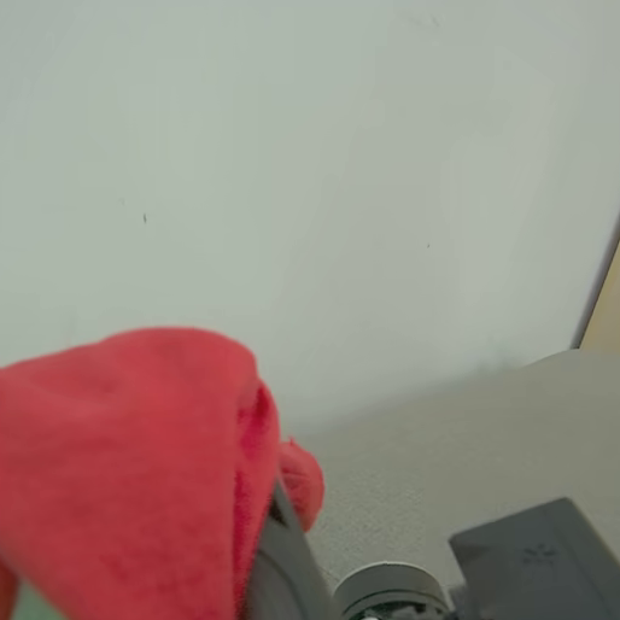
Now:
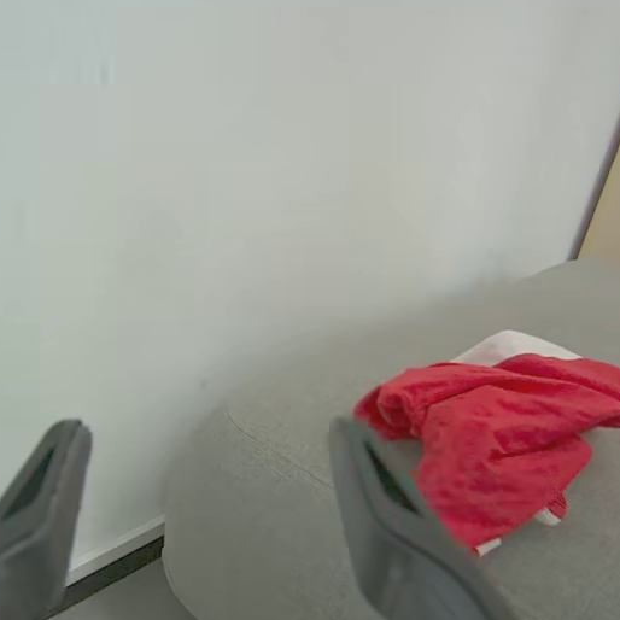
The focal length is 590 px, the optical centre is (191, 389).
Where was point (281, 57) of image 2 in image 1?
[292, 201]
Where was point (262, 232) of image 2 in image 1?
[274, 341]
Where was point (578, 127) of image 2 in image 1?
[574, 233]
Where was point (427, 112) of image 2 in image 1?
[425, 233]
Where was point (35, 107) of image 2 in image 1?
[87, 255]
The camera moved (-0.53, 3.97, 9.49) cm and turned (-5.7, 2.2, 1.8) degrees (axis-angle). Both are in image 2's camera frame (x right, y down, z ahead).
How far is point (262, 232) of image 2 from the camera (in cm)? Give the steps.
Match in image 1: (274, 341)
Lens distortion: small
Corrected for the turn = (274, 341) rotated by (5.7, -2.2, -1.8) degrees = (249, 279)
Disparity in y = 279 − 232 = 47 px
Pixels from centre = 279 − 389 = -110 px
Depth = (focal length × move down − pixels from centre × move ahead) ÷ disparity = (590 × 3.97 − (-110) × 9.49) ÷ 47 = (2342.3 − (-1043.9)) ÷ 47 = 3386.2 ÷ 47 = 72.0 cm
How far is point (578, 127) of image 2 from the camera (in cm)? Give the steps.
Match in image 1: (574, 233)
Lens distortion: too large to triangulate
Estimated depth ≈ 119.2 cm
